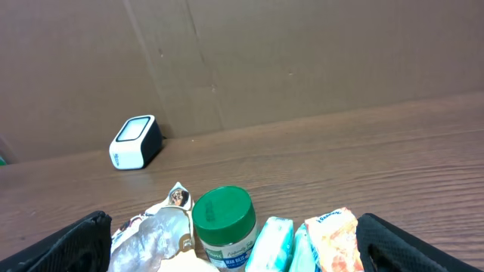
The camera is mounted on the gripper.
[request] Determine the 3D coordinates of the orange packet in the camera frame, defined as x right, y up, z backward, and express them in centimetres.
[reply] [9.4, -9.4, -24.9]
